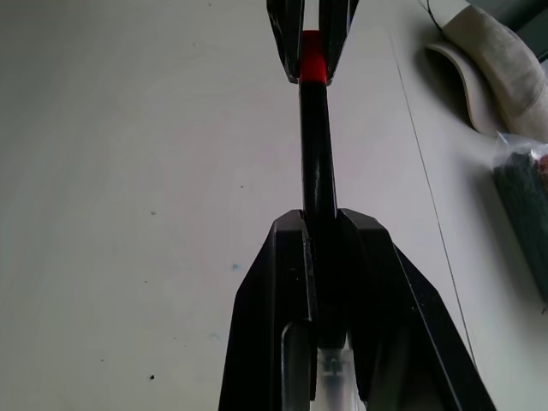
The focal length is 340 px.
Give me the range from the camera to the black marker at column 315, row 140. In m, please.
0.098 meters
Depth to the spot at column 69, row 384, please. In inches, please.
5.3 inches
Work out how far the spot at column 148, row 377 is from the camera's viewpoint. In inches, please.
5.8 inches
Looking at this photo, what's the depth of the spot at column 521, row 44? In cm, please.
41.6 centimeters
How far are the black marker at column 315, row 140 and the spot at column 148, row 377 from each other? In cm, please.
12.6 centimeters
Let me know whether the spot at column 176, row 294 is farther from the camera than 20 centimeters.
no
